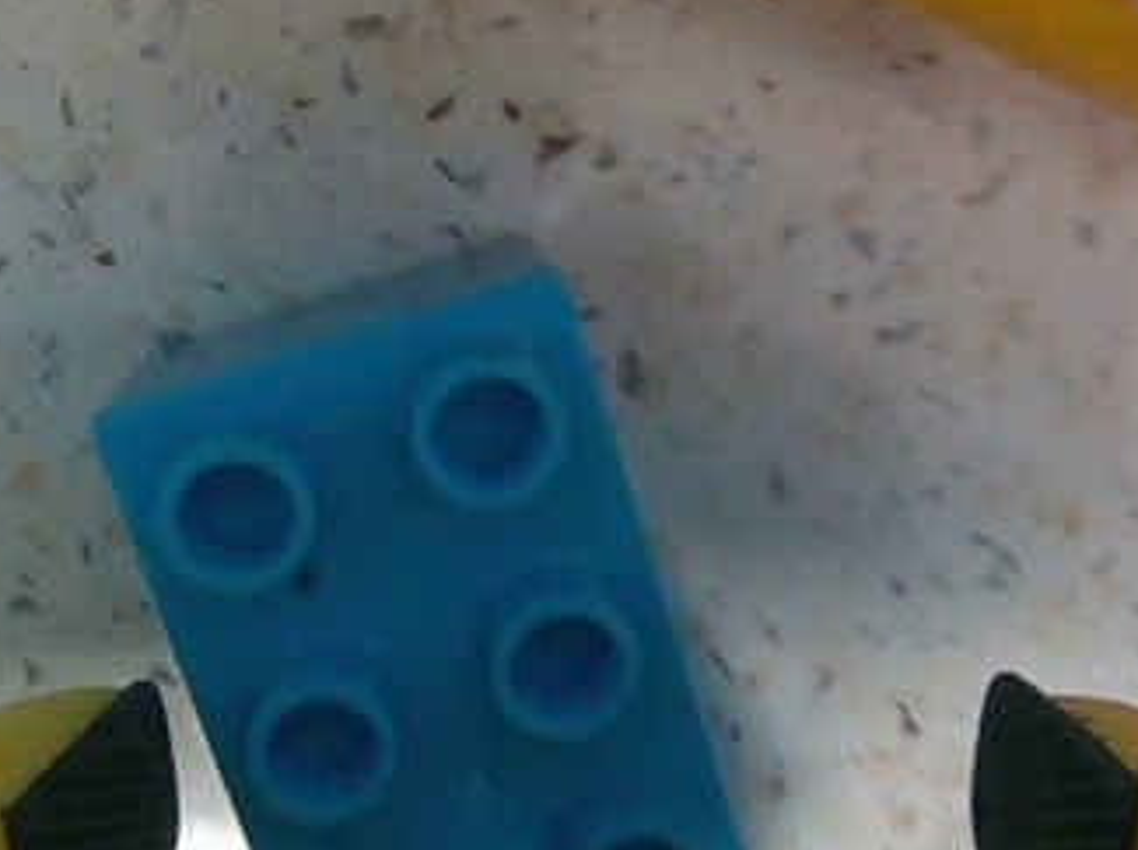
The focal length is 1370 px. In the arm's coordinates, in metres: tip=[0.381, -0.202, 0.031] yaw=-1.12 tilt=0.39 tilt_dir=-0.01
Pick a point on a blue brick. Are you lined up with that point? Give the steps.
Blue brick: pixel (460, 722)
Where the gripper would land: (578, 764)
Gap right in the image ≈ -0.008 m
Gap up in the image ≈ 0.004 m
Image right, in the arm's axes = (cos(yaw), sin(yaw)) = (cos(-1.12), sin(-1.12)) = (0.436, -0.900)
Image up, in the arm's axes = (-sin(yaw), cos(yaw)) = (0.900, 0.436)
Move = gap right × image right + gap up × image up = -0.008 × (0.436, -0.900) + 0.004 × (0.900, 0.436) = (0.000, 0.009) m
Goal = tip + move = (0.381, -0.202) + (0.000, 0.009) = (0.381, -0.193) m
Length of the move = √(0.000² + 0.009²) = 0.009 m
Lined up (within 0.02 m)? 0.009 < 0.02, so yes
